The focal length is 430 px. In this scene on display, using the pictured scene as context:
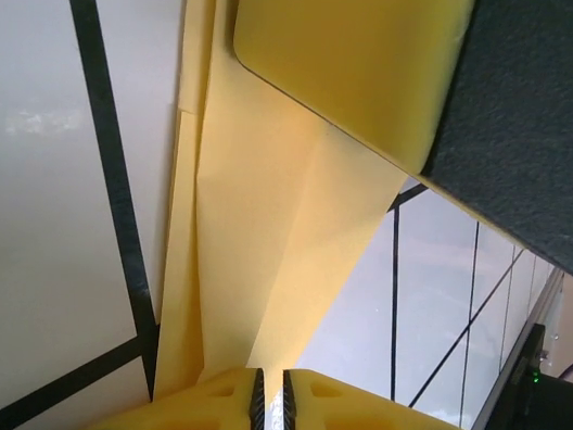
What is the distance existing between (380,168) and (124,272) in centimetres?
8.8

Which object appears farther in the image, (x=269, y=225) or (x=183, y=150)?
(x=269, y=225)

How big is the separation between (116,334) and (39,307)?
0.014m

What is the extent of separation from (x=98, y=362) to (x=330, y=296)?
70 millimetres

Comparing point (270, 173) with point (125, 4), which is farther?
point (270, 173)

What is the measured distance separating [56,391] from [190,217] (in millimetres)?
36

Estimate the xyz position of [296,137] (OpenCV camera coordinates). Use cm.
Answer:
(0.2, -1.8, 10.0)

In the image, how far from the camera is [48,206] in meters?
0.059

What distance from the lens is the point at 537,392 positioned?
39.1cm

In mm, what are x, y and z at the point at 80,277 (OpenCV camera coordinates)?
(-31, 10, 64)

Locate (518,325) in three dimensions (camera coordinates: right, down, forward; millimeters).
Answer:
(210, 100, 393)

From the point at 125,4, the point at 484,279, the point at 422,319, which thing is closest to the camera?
the point at 125,4

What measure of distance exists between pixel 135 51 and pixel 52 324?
0.142 feet

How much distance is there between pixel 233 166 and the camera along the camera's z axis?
86mm

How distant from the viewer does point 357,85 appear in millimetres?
60

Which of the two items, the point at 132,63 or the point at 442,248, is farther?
the point at 442,248

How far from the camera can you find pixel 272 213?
97 mm

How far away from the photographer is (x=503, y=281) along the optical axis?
0.308m

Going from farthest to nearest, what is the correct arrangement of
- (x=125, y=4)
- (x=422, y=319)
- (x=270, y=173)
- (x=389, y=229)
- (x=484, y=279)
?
(x=484, y=279) > (x=422, y=319) > (x=389, y=229) > (x=270, y=173) > (x=125, y=4)

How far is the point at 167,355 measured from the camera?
79 mm

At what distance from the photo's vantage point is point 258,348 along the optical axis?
10.0 cm

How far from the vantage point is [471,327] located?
0.844ft
